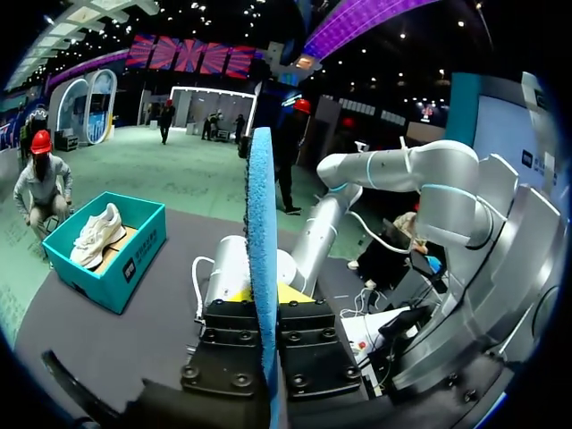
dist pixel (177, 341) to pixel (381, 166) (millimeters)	617
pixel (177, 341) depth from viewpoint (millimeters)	318
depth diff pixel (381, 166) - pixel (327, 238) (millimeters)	-120
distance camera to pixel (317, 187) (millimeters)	4561
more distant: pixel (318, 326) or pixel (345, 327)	pixel (345, 327)
